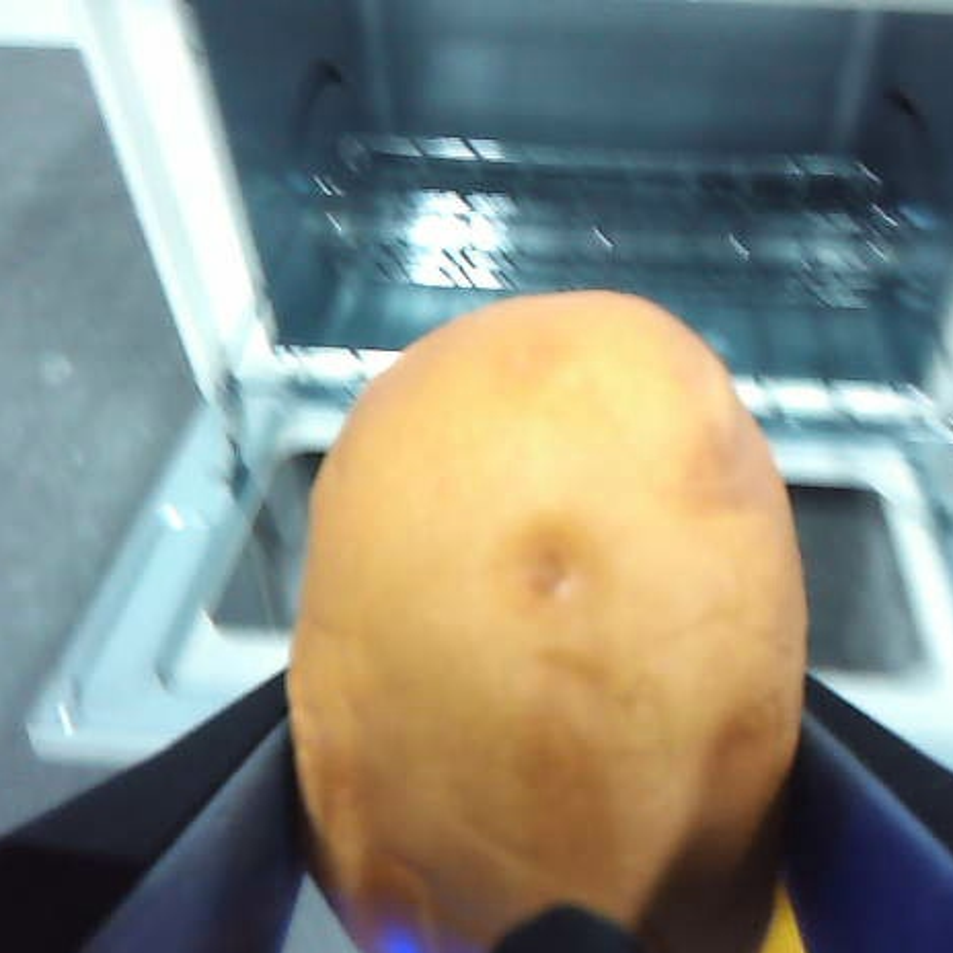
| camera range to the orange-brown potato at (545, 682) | 8.1 centimetres |
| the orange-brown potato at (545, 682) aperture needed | 5.2 centimetres |
